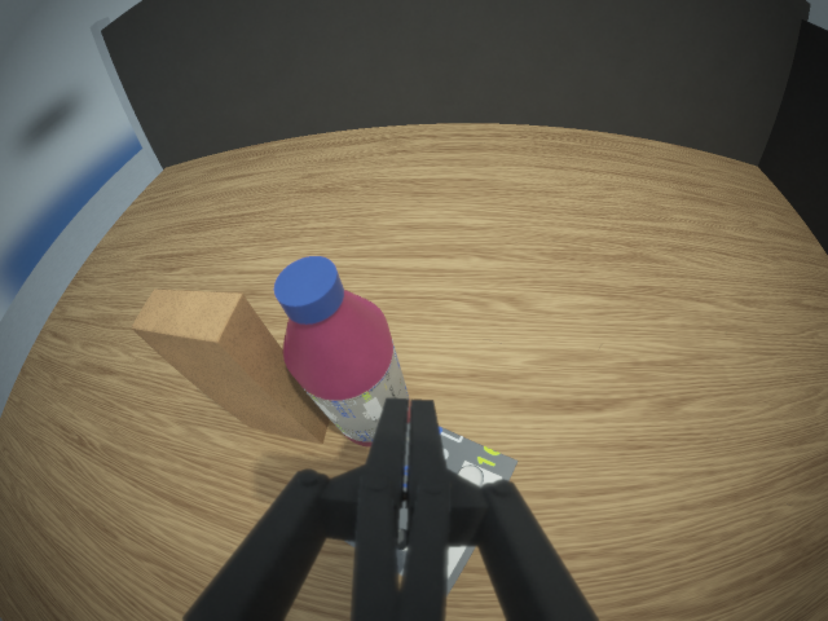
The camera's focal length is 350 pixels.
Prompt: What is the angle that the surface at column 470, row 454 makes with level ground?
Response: about 0 degrees

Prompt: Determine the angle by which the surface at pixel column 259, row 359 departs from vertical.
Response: about 0 degrees

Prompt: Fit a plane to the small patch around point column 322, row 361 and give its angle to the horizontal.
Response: about 60 degrees

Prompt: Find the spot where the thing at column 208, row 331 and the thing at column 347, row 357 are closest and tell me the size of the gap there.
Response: about 0.4cm

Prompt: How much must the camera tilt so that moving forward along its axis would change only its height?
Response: about 38 degrees

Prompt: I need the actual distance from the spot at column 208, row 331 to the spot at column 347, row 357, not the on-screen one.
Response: about 6.7cm

